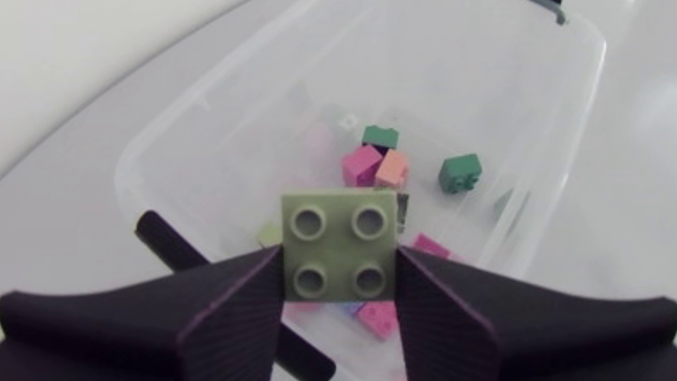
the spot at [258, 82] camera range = 23.0 cm
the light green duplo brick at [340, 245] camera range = 10.9 cm
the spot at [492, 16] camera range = 26.9 cm
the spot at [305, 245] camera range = 10.9 cm
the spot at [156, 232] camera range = 15.5 cm
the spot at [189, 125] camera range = 20.1 cm
